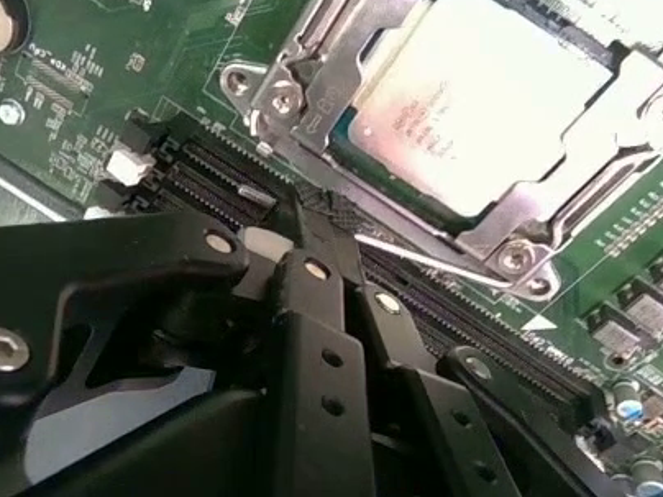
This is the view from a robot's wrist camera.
| depth to the spot at pixel (404, 425) | 9.7 cm |
| the spot at pixel (189, 155) → the spot at pixel (448, 463) length | 11.3 cm |
| the spot at pixel (448, 463) depth value | 8.4 cm |
